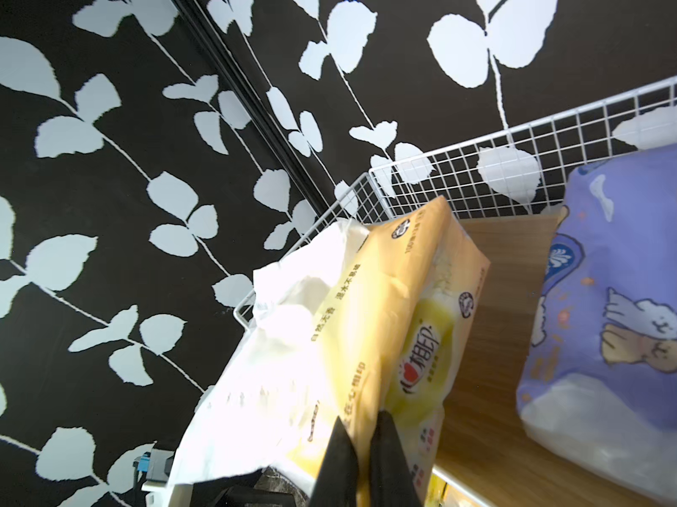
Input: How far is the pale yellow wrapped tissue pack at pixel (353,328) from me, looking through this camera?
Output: Its depth is about 0.097 meters.
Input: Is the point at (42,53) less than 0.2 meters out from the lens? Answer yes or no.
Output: No.
